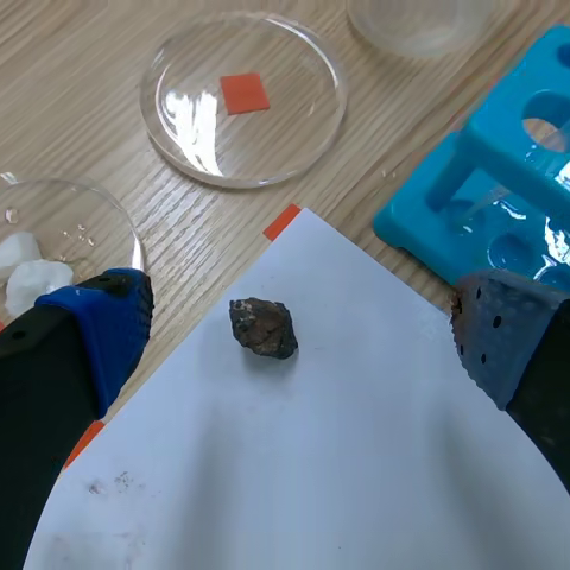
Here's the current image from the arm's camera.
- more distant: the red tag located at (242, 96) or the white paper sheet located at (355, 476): red tag
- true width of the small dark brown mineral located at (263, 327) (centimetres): 2
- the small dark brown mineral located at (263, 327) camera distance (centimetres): 16
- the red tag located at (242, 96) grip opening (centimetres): 2
